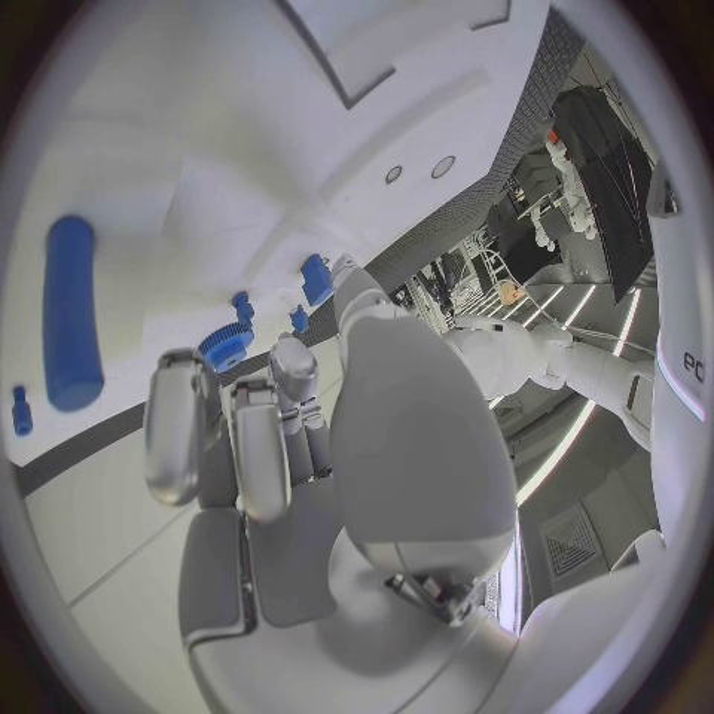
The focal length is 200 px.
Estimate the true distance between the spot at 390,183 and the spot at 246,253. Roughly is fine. 100 millimeters
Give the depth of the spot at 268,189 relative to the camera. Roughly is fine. 76 millimeters
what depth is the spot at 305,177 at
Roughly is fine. 82 millimeters
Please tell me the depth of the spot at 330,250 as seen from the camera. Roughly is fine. 159 millimeters
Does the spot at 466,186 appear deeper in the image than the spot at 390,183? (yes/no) yes
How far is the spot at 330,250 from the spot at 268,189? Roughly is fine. 86 millimeters
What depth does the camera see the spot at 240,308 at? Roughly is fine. 138 millimeters
